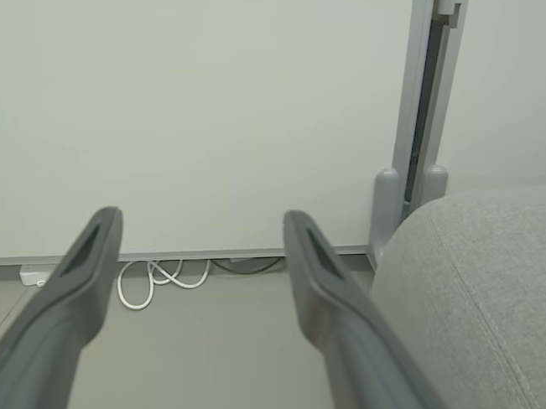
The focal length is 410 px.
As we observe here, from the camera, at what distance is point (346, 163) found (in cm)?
74.5

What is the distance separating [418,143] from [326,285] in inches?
28.27

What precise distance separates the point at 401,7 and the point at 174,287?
64.7cm

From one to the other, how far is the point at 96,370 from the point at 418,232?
0.560 m

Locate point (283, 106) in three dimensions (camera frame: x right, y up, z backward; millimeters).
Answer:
(15, 160, -681)

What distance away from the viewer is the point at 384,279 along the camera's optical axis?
0.494 meters

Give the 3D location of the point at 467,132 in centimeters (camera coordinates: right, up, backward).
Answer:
(31.8, 11.9, -73.1)

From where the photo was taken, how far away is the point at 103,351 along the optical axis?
698 millimetres

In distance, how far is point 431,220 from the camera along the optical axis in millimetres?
460

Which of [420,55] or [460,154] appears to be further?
[460,154]

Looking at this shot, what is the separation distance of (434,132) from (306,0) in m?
0.306

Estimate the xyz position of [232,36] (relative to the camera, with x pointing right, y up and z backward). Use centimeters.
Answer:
(-6.2, 25.5, -61.6)

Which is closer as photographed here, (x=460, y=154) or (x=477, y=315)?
(x=477, y=315)

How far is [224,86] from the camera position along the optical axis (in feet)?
2.150

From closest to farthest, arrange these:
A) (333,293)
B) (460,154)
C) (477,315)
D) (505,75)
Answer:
(333,293) < (477,315) < (505,75) < (460,154)

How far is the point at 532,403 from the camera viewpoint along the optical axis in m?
0.268

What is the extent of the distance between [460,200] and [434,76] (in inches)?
11.47

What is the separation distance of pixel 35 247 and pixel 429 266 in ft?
2.452

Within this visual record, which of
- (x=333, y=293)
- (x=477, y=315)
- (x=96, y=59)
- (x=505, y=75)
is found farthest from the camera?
(x=505, y=75)

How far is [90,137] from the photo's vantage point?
2.224 feet

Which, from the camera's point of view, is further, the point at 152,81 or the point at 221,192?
the point at 221,192

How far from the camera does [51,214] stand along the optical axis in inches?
29.71

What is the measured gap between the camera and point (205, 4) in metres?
0.590
